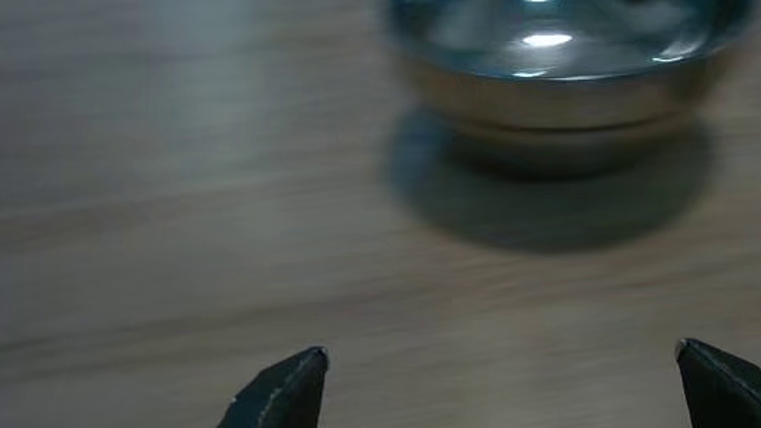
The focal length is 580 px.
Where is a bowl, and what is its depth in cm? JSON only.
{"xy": [566, 29], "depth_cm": 27.9}
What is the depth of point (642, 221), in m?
0.240
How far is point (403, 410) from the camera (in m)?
0.186
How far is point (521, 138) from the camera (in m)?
0.231
